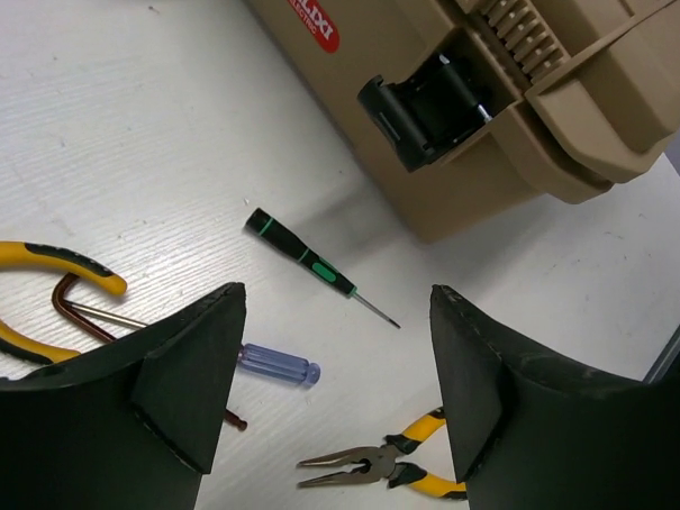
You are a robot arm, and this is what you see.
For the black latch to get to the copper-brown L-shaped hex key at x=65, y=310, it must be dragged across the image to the left.
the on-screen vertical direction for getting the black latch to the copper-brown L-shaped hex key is down
